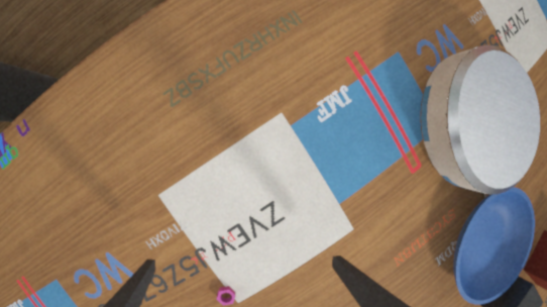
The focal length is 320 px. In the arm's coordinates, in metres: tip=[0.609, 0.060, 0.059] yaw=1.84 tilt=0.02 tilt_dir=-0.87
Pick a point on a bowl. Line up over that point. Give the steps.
Bowl: pixel (494, 245)
Spot straight below the gripper: (243, 248)
Error right in the picture ≈ 0.181 m
Error up in the picture ≈ -0.015 m
Picture right, in the arm's axes = (cos(yaw), sin(yaw)) = (cos(1.84), sin(1.84)) = (-0.266, 0.964)
Picture up, in the arm's axes = (-sin(yaw), cos(yaw)) = (-0.964, -0.266)
Move = error right × picture right + error up × picture up = 0.181 × (-0.266, 0.964) + (-0.015) × (-0.964, -0.266) = (-0.034, 0.178) m
Goal = tip + move = (0.609, 0.060) + (-0.034, 0.178) = (0.575, 0.238) m
Length of the move = √((-0.034)² + 0.178²) = 0.181 m
Already lined up (within 0.02 m)? 0.181 ≥ 0.02, so no
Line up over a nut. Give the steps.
Nut: pixel (225, 300)
Spot straight below the gripper: (243, 248)
Error right in the picture ≈ -0.010 m
Error up in the picture ≈ -0.032 m
Picture right, in the arm's axes = (cos(yaw), sin(yaw)) = (cos(1.84), sin(1.84)) = (-0.266, 0.964)
Picture up, in the arm's axes = (-sin(yaw), cos(yaw)) = (-0.964, -0.266)
Move = error right × picture right + error up × picture up = -0.010 × (-0.266, 0.964) + (-0.032) × (-0.964, -0.266) = (0.034, -0.001) m
Goal = tip + move = (0.609, 0.060) + (0.034, -0.001) = (0.643, 0.059) m
Length of the move = √(0.034² + (-0.001)²) = 0.034 m
Already lined up (within 0.02 m)? 0.034 ≥ 0.02, so no
